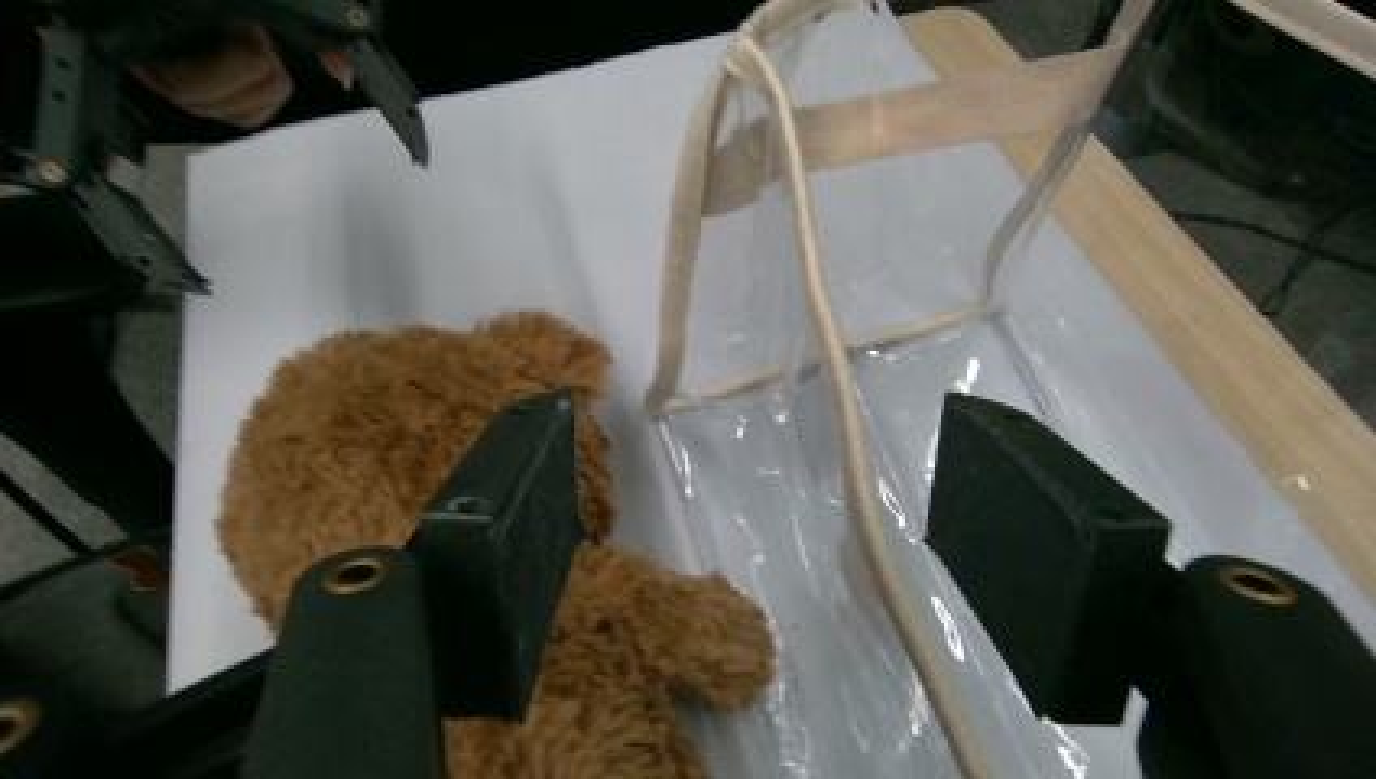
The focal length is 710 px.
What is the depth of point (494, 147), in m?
0.464
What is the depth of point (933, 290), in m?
0.401
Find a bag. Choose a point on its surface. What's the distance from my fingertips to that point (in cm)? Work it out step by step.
Where the fingertips would meet: pixel (743, 430), depth ≈ 11.2 cm
Bag: pixel (881, 284), depth ≈ 40.3 cm
Forward = object depth - fingertip depth = 40.3 - 11.2 = 29.1 cm
Right of the fingertips ≈ 10.2 cm
Down from the fingertips ≈ -6.7 cm
Distance = sqrt(forward^2 + right^2 + down^2) = sqrt(29.1^2 + 10.2^2 + (-6.7)^2) = 31.6 cm
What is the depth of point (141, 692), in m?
0.369
